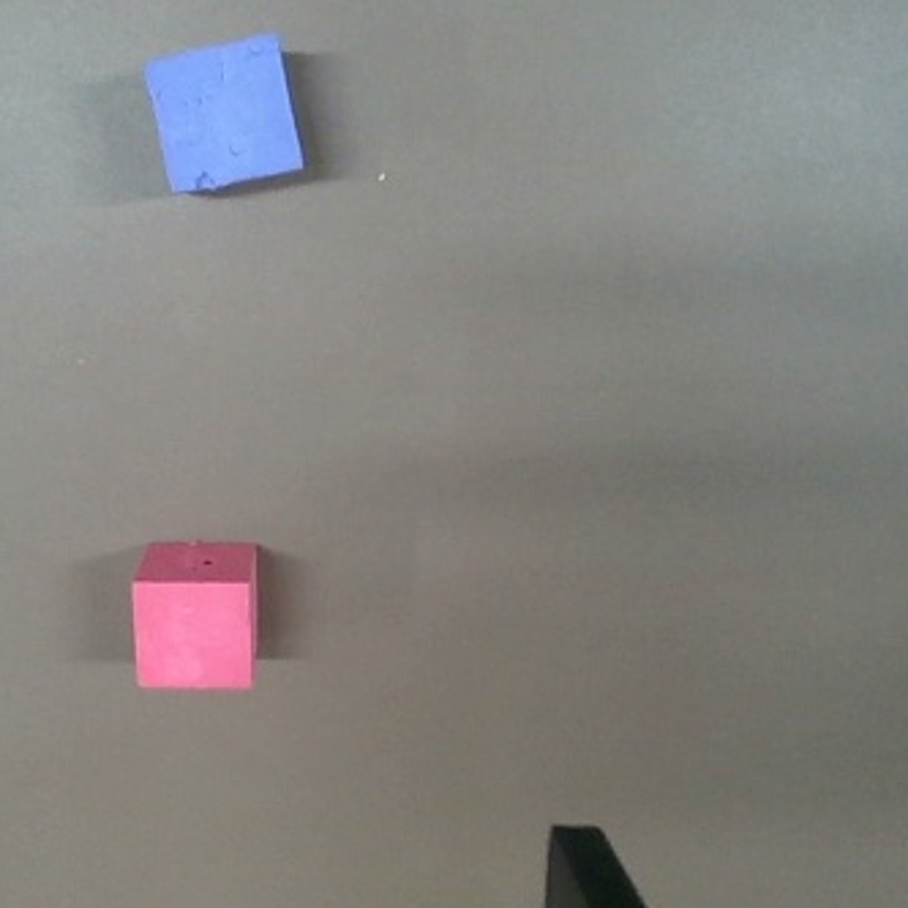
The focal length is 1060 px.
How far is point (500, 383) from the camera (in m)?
0.563
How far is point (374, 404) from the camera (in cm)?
56.7
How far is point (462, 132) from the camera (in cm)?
52.9
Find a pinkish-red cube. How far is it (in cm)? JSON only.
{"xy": [194, 590], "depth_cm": 53.4}
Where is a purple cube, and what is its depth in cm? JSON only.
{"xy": [224, 113], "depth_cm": 47.4}
